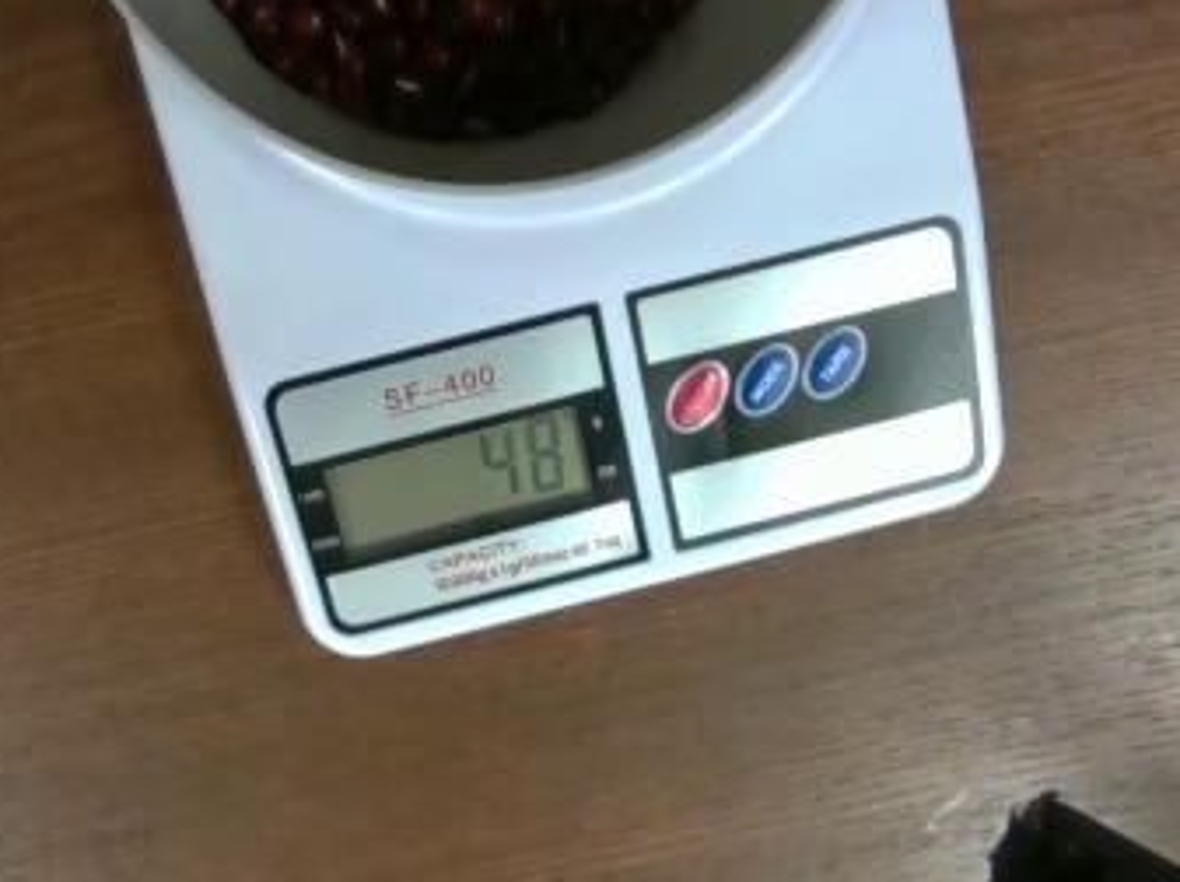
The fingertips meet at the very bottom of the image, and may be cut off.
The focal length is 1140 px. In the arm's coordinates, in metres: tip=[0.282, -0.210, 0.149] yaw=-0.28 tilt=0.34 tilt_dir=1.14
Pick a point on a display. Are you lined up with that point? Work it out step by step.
Display: pixel (498, 470)
Where the gripper would land: (439, 536)
Gap right in the image ≈ 0.012 m
Gap up in the image ≈ 0.014 m
Image right, in the arm's axes = (cos(yaw), sin(yaw)) = (cos(-0.28), sin(-0.28)) = (0.961, -0.276)
Image up, in the arm's axes = (-sin(yaw), cos(yaw)) = (0.276, 0.961)
Move = gap right × image right + gap up × image up = 0.012 × (0.961, -0.276) + 0.014 × (0.276, 0.961) = (0.015, 0.010) m
Target = tip + move = (0.282, -0.210) + (0.015, 0.010) = (0.297, -0.200) m
Distance to move = √(0.015² + 0.010²) = 0.018 m
Lined up (within 0.02 m)? 0.018 < 0.02, so yes
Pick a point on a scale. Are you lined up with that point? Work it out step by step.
Scale: pixel (614, 379)
Where the gripper would land: (439, 536)
Gap right in the image ≈ 0.034 m
Gap up in the image ≈ 0.033 m
Image right, in the arm's axes = (cos(yaw), sin(yaw)) = (cos(-0.28), sin(-0.28)) = (0.961, -0.276)
Image up, in the arm's axes = (-sin(yaw), cos(yaw)) = (0.276, 0.961)
Move = gap right × image right + gap up × image up = 0.034 × (0.961, -0.276) + 0.033 × (0.276, 0.961) = (0.042, 0.022) m
Target = tip + move = (0.282, -0.210) + (0.042, 0.022) = (0.324, -0.188) m
Distance to move = √(0.042² + 0.022²) = 0.047 m
Lined up (within 0.02 m)? 0.047 ≥ 0.02, so no
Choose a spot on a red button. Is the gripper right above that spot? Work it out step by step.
Red button: pixel (702, 393)
Where the gripper would land: (439, 536)
Gap right in the image ≈ 0.053 m
Gap up in the image ≈ 0.030 m
Image right, in the arm's axes = (cos(yaw), sin(yaw)) = (cos(-0.28), sin(-0.28)) = (0.961, -0.276)
Image up, in the arm's axes = (-sin(yaw), cos(yaw)) = (0.276, 0.961)
Move = gap right × image right + gap up × image up = 0.053 × (0.961, -0.276) + 0.030 × (0.276, 0.961) = (0.059, 0.014) m
Target = tip + move = (0.282, -0.210) + (0.059, 0.014) = (0.341, -0.196) m
Distance to move = √(0.059² + 0.014²) = 0.061 m
Lined up (within 0.02 m)? 0.061 ≥ 0.02, so no
